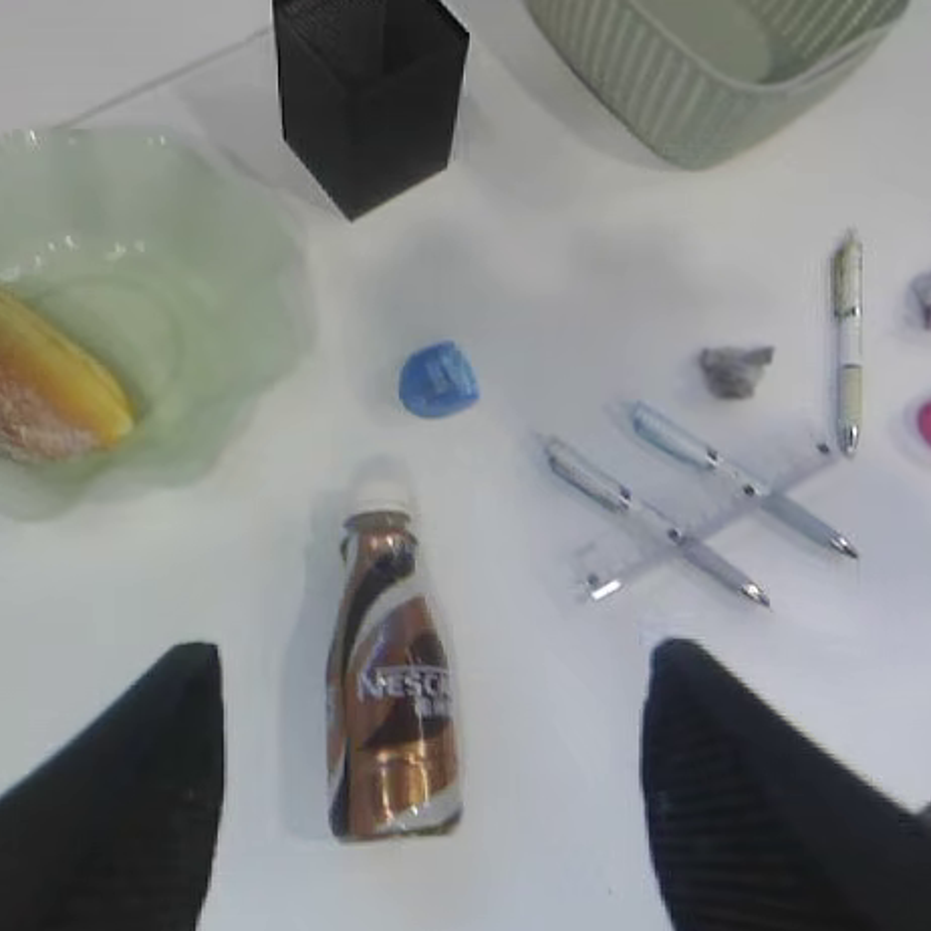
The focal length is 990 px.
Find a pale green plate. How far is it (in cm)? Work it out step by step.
Pixel: (144, 250)
Endpoints: (20, 134), (108, 490)
Span in the image = √((108 − 20)² + (490 − 134)²) = 367 px
True span ≈ 18.7 cm
Depth = focal length × true span ÷ span in the image = 990 × 18.7 ÷ 367 = 50.4 cm
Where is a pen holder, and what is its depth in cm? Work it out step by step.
Pixel: (371, 136)
Endpoints: (283, 109), (456, 109)
Span in the image = 456 − 283 = 173 px
True span ≈ 9.6 cm
Depth = focal length × true span ÷ span in the image = 990 × 9.6 ÷ 173 = 54.9 cm
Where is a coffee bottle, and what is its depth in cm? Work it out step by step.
Pixel: (389, 714)
Endpoints: (388, 482), (395, 834)
Span in the image = √((395 − 388)² + (834 − 482)²) = 352 px
True span ≈ 15.8 cm
Depth = focal length × true span ÷ span in the image = 990 × 15.8 ÷ 352 = 44.4 cm
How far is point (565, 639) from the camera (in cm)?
49.5
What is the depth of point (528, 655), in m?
0.49
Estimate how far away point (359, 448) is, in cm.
52.2
